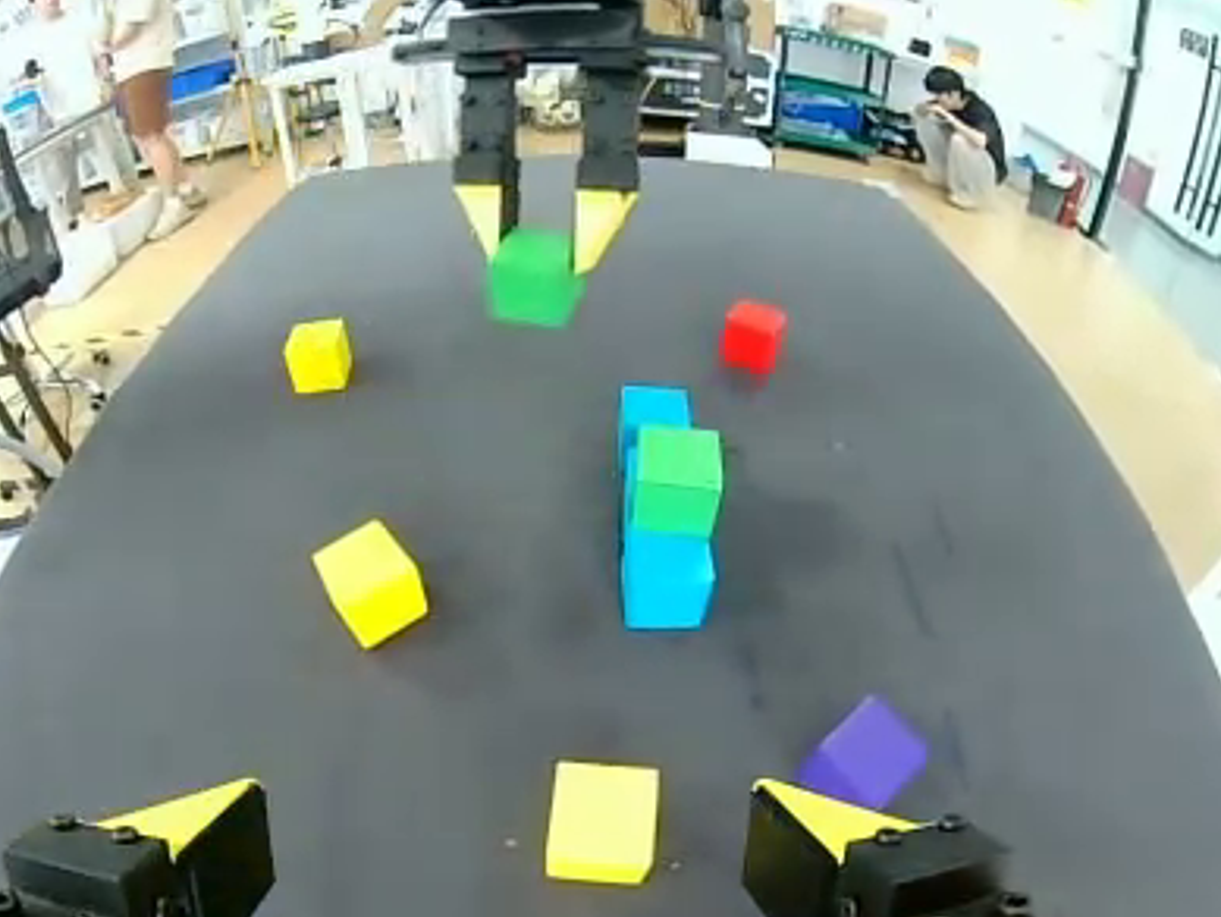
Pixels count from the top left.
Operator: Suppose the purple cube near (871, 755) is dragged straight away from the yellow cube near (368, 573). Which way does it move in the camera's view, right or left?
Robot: right
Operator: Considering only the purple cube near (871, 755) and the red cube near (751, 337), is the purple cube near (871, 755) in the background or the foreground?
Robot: the foreground
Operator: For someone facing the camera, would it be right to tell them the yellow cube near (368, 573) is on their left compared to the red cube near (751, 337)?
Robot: no
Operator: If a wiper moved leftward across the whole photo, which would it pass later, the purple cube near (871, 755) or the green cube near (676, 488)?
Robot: the green cube
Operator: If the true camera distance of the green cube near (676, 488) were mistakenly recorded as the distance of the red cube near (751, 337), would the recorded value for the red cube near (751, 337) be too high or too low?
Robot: too low
